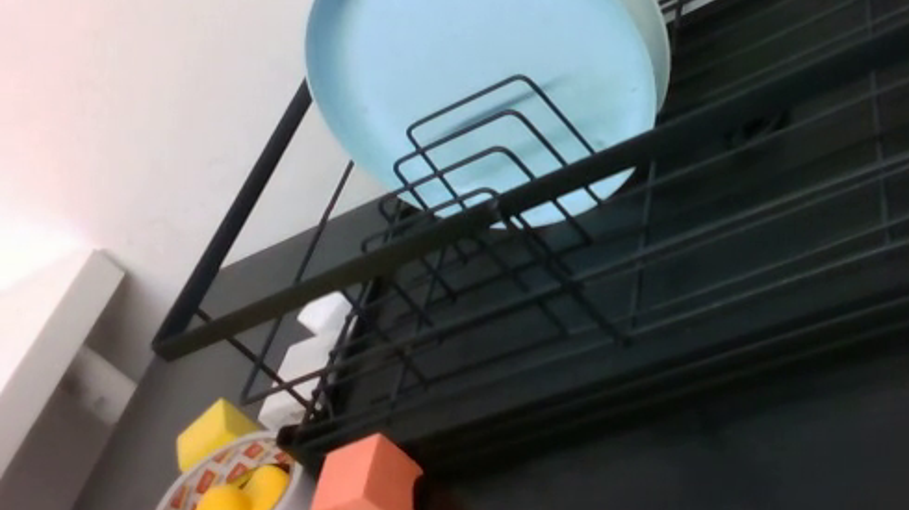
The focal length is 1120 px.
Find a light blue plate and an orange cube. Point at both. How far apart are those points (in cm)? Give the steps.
Light blue plate: pixel (438, 10), depth ≈ 58.3 cm
Orange cube: pixel (368, 475), depth ≈ 54.5 cm
Difference across the image ≈ 23.3 cm
Depth difference = 58.3 - 54.5 = 3.8 cm
Total distance = √(difference across the image² + depth difference²) = √(23.3² + 3.8²) = 23.6 cm
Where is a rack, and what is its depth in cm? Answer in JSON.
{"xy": [768, 247], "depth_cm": 52.6}
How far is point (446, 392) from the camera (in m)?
0.585
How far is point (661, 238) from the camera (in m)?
0.576
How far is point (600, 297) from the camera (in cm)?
57.3
